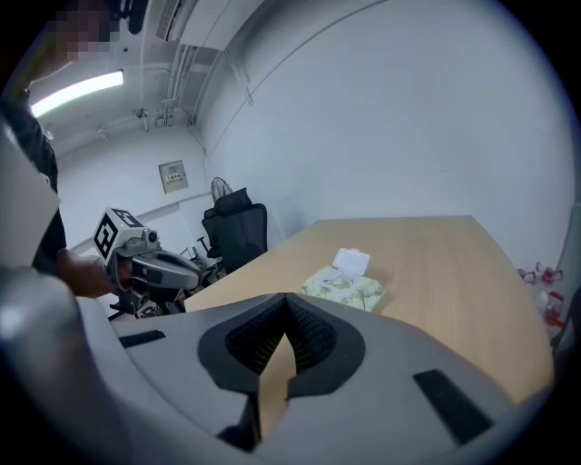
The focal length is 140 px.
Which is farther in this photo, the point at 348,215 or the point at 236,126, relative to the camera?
the point at 236,126

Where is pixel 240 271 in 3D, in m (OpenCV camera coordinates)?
(-0.230, 0.209, 0.619)

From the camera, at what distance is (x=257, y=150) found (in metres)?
1.336

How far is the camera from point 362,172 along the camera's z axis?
759mm

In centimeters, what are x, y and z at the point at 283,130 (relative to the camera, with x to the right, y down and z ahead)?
(-3.9, -82.5, 102.3)

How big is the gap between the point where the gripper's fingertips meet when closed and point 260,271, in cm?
50.4

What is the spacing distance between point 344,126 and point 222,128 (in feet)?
5.947

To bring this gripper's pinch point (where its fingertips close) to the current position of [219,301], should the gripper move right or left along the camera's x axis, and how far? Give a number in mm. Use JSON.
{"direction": "left", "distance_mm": 243}

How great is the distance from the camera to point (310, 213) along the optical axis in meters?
1.173

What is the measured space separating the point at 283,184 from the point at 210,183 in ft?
6.705

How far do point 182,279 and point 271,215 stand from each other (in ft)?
4.713

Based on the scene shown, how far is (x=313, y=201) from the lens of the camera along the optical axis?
1.104 metres

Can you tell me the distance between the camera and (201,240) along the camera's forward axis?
2178 mm

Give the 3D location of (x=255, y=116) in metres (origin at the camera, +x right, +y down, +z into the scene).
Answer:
(-0.336, -1.139, 1.166)

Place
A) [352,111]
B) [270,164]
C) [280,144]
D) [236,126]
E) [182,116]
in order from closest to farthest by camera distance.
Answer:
1. [352,111]
2. [280,144]
3. [270,164]
4. [236,126]
5. [182,116]

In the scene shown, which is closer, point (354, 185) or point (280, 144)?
point (354, 185)

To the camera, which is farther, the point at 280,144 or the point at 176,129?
the point at 176,129

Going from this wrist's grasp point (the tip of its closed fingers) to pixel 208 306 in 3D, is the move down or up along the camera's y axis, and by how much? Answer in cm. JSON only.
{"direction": "down", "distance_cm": 23.1}

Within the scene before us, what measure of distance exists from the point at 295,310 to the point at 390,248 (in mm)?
528

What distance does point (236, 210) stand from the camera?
105.2 cm

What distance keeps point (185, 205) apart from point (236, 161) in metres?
1.515

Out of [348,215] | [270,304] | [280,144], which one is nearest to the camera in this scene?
[270,304]

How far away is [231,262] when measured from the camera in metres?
1.089

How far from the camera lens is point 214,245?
96.93 inches

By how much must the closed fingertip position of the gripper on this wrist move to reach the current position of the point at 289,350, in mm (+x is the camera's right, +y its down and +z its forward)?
(9, 200, 121)

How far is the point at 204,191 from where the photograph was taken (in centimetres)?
252.2

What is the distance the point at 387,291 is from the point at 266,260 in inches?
20.54
